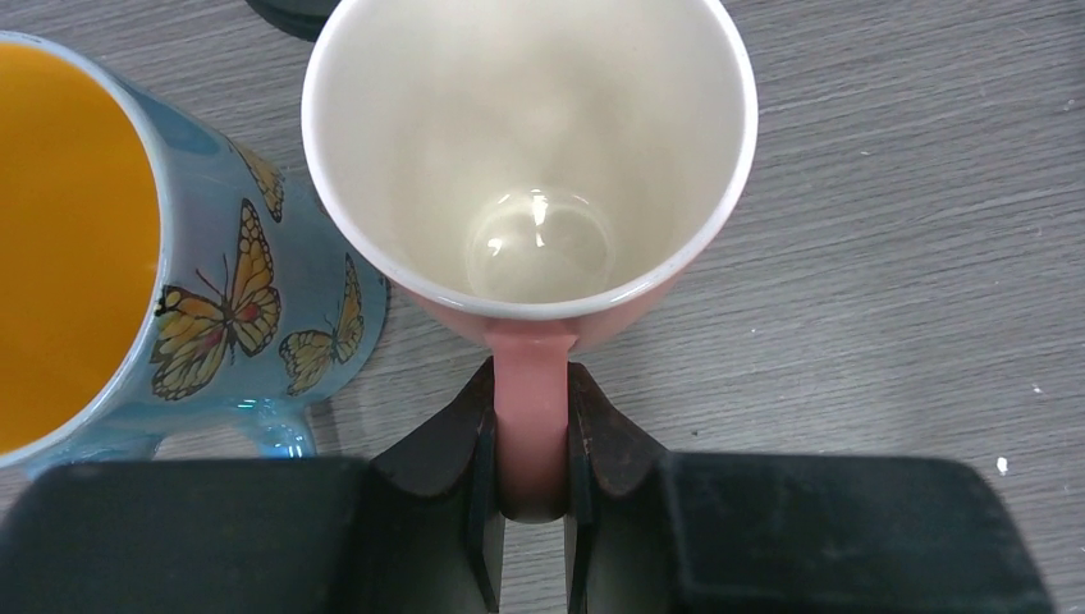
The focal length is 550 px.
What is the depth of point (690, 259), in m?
0.092
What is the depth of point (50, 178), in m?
0.144
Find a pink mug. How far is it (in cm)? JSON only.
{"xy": [529, 128], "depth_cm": 15.2}
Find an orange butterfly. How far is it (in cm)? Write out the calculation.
Pixel: (205, 325)
Edge pixels: (152, 387), (270, 255)
Apparent span = √((270 − 152)² + (387 − 255)²) = 177 px
Real span ≈ 3.7 cm
Distance from the camera = focal length × real span / apparent span = 550 × 3.7 / 177 = 11.5 cm
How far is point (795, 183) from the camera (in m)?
0.204
